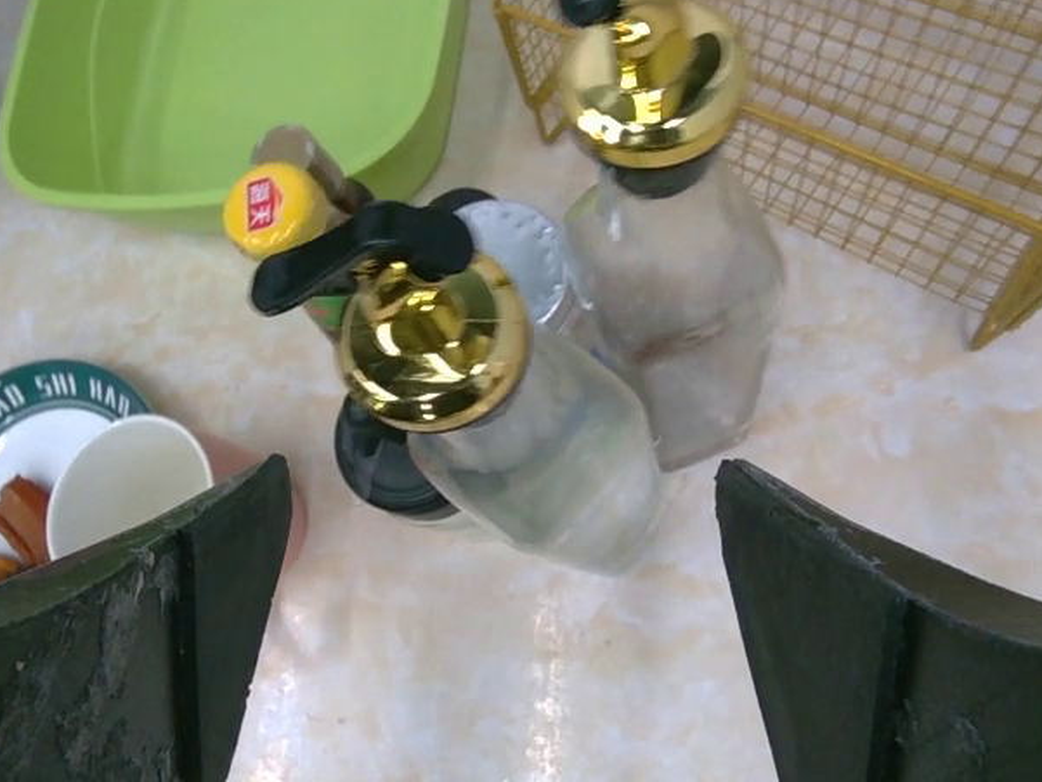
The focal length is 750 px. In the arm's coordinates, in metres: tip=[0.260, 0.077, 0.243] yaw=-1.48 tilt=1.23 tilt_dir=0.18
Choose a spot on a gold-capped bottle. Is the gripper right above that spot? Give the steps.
Gold-capped bottle: at (670, 245)
Spot straight below the gripper: (542, 510)
Offset right in the image ≈ 0.036 m
Offset up in the image ≈ 0.055 m
Image right, in the arm's axes = (cos(yaw), sin(yaw)) = (cos(-1.48), sin(-1.48)) = (0.091, -0.996)
Image up, in the arm's axes = (-sin(yaw), cos(yaw)) = (0.996, 0.091)
Move = offset right · image right + offset up · image up = 0.036 · (0.091, -0.996) + 0.055 · (0.996, 0.091) = (0.058, -0.031) m
Goal = tip + move = (0.260, 0.077) + (0.058, -0.031) = (0.318, 0.046) m
Length of the move = √(0.058² + (-0.031)²) = 0.066 m
Lined up (within 0.02 m)? 0.066 ≥ 0.02, so no
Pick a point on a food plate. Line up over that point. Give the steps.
Food plate: at (13, 434)
Spot straight below the gripper: (542, 510)
Offset right in the image ≈ -0.367 m
Offset up in the image ≈ 0.089 m
Image right, in the arm's axes = (cos(yaw), sin(yaw)) = (cos(-1.48), sin(-1.48)) = (0.091, -0.996)
Image up, in the arm's axes = (-sin(yaw), cos(yaw)) = (0.996, 0.091)
Move = offset right · image right + offset up · image up = -0.367 · (0.091, -0.996) + 0.089 · (0.996, 0.091) = (0.055, 0.374) m
Goal = tip + move = (0.260, 0.077) + (0.055, 0.374) = (0.315, 0.451) m
Length of the move = √(0.055² + 0.374²) = 0.378 m
Lined up to begin with (within 0.02 m)? 0.378 ≥ 0.02, so no
